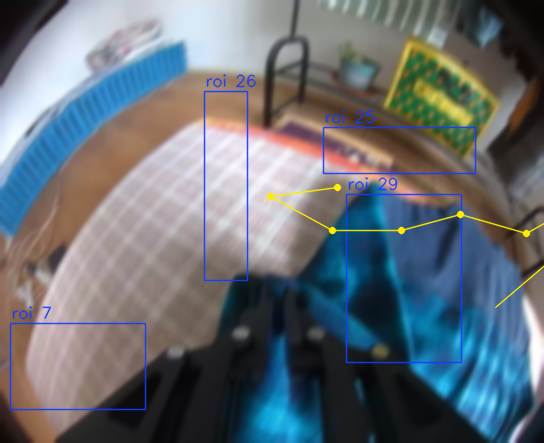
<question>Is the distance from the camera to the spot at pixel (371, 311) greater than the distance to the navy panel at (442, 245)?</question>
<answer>no</answer>
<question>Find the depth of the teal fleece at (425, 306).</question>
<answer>15.7 cm</answer>
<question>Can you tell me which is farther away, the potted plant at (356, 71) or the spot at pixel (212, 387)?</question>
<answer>the potted plant at (356, 71)</answer>
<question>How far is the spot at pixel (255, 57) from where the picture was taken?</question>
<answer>97.8 cm</answer>
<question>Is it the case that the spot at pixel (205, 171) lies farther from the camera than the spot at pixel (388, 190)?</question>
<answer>yes</answer>
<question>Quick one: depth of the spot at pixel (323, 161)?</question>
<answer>26.7 cm</answer>
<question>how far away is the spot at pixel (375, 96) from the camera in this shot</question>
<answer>56.1 cm</answer>
